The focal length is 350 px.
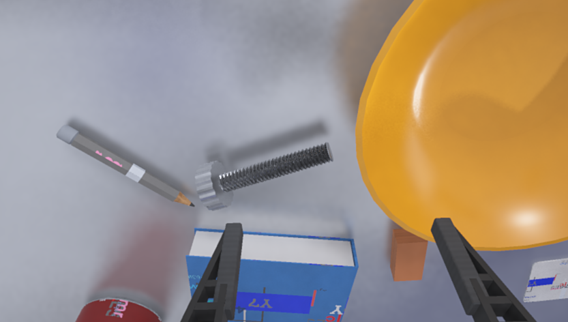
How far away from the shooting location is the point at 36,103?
0.642 feet

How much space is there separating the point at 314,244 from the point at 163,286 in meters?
0.14

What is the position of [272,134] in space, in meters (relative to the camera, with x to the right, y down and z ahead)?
(-0.007, -0.015, 0.204)

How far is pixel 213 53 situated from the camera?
0.579ft

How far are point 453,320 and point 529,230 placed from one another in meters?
0.16

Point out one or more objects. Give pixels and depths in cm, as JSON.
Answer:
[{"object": "block", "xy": [407, 256], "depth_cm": 24.5}, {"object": "bowl", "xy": [474, 120], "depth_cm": 19.1}, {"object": "pencil", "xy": [121, 164], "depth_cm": 21.0}, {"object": "bolt", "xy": [221, 182], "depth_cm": 20.3}, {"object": "book", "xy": [284, 276], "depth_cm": 24.2}]

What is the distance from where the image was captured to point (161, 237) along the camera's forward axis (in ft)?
0.85

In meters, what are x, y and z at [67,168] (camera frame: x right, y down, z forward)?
(-0.139, 0.005, 0.222)

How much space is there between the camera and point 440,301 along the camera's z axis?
0.983 feet

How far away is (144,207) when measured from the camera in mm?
241

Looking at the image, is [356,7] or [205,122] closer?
[356,7]

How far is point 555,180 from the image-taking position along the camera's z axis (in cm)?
19.7

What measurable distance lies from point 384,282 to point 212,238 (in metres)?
0.15

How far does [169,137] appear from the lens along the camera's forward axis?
8.15 inches

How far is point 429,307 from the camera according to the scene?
1.000 ft

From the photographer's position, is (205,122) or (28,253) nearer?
(205,122)

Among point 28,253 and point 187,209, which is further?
point 28,253

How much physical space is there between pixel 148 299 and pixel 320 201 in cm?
18.8
